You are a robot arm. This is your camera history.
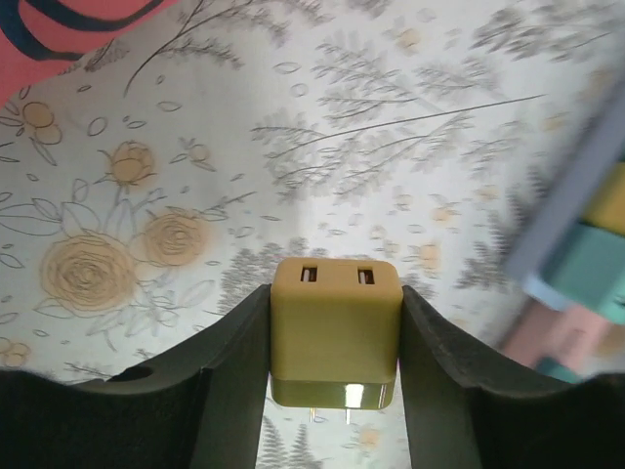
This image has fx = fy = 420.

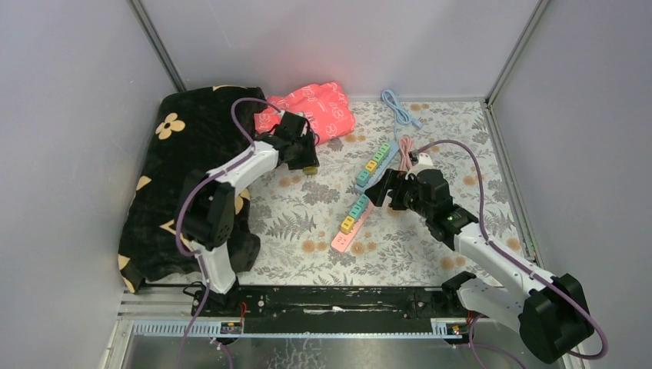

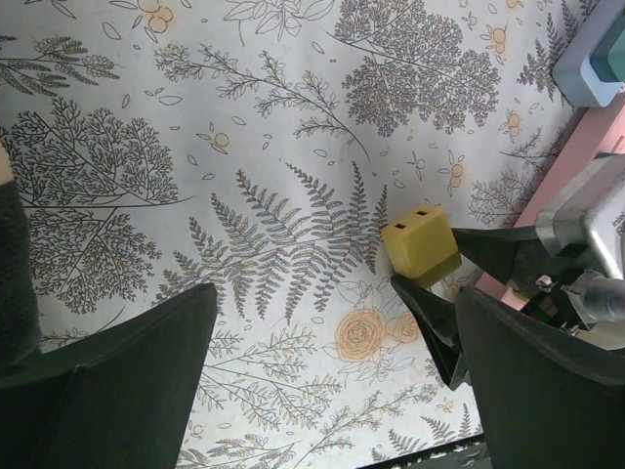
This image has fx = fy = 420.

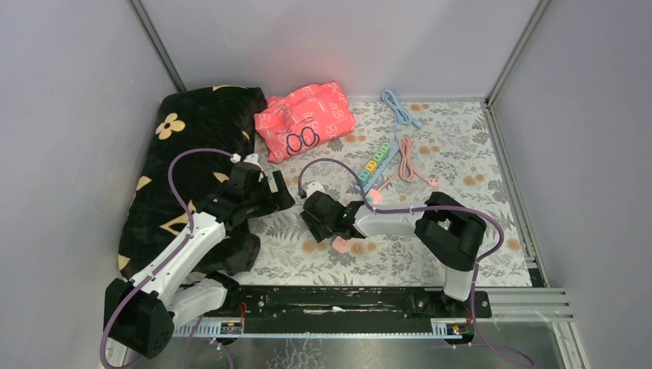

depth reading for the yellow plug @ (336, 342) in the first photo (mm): 128
